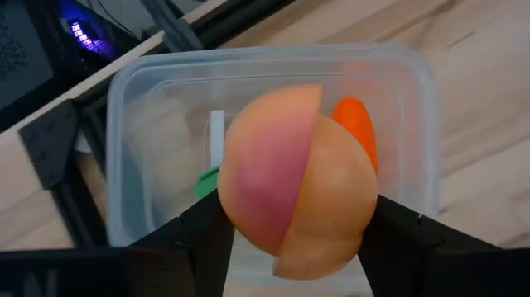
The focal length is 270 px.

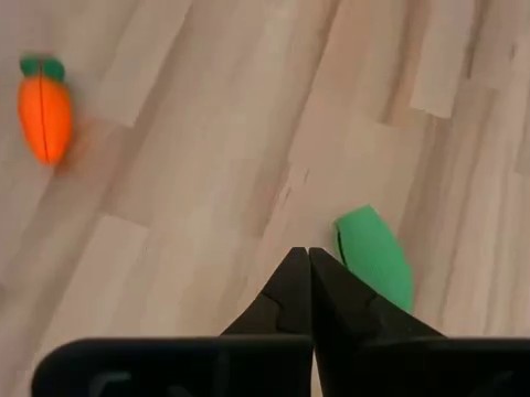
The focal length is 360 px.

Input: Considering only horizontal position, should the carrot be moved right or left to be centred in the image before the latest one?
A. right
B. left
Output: B
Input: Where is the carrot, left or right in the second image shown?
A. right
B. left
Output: B
